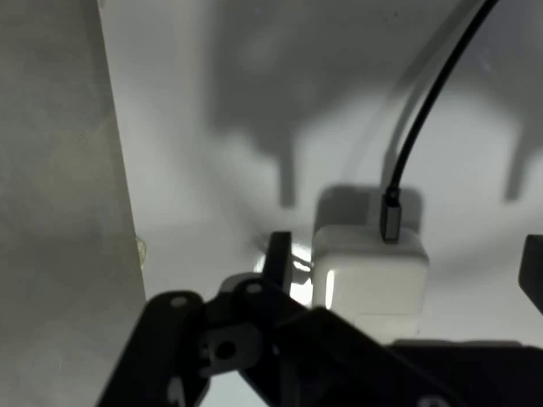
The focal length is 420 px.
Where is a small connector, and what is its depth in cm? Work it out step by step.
Position in the image: (390, 210)
Edge pixels: (390, 188), (390, 242)
Span in the image = 242 - 188 = 54 px
Real span: about 2.1 cm
Distance = focal length * real span / span in the image = 420 * 2.1 / 54 = 16.3 cm
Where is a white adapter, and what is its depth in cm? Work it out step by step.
Position in the image: (370, 272)
Edge pixels: (312, 281), (425, 286)
Span in the image = sqrt((425 - 312)^2 + (286 - 281)^2) = 113 px
Real span: about 4.3 cm
Distance = focal length * real span / span in the image = 420 * 4.3 / 113 = 16.0 cm
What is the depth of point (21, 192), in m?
0.180
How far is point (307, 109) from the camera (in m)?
0.168
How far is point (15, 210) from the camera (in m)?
0.183
